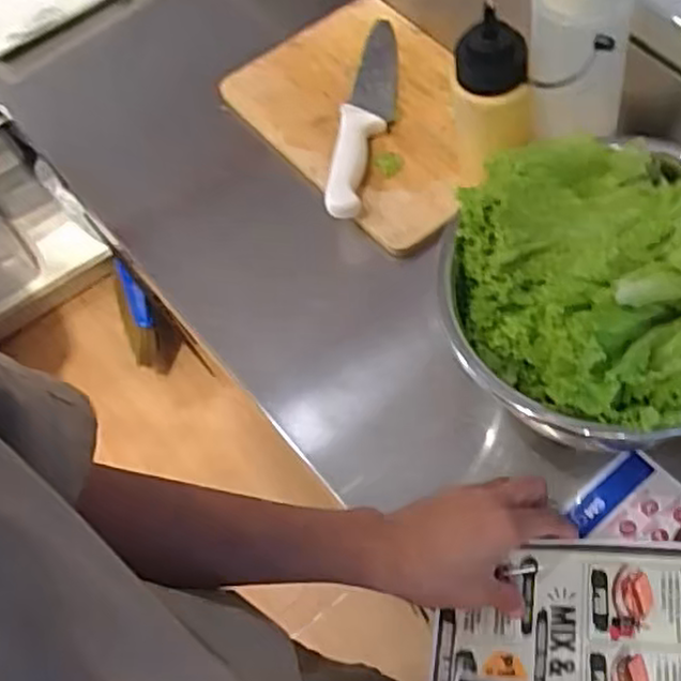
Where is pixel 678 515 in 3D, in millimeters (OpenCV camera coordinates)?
(251, 128, 507)

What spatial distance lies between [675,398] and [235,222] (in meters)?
1.859

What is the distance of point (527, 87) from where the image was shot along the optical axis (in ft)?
1.845

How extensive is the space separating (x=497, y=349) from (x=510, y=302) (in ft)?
0.125

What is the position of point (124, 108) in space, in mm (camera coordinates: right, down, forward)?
(-483, -530, 2083)

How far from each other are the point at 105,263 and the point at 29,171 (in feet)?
0.758

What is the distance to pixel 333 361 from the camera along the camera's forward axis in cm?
229.2

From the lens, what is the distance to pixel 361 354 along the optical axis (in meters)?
2.258

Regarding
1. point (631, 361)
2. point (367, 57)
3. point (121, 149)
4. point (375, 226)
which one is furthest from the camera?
point (121, 149)

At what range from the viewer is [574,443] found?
0.541 m

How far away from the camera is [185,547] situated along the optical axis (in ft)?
1.503

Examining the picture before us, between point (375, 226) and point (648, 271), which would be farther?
point (375, 226)

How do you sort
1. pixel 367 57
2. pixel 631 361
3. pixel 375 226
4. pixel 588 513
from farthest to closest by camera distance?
pixel 367 57 > pixel 375 226 > pixel 588 513 > pixel 631 361

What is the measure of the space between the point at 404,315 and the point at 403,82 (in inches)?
55.01

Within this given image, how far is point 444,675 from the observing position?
48.5cm

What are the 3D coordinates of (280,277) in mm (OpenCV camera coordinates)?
(-145, -160, 2289)

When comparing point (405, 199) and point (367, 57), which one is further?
point (367, 57)

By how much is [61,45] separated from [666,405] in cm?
81.1

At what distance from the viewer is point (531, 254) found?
536 millimetres

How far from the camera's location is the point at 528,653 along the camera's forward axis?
0.480m

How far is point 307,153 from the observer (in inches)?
31.29

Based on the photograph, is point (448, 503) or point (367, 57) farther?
point (367, 57)

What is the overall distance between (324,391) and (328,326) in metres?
0.192
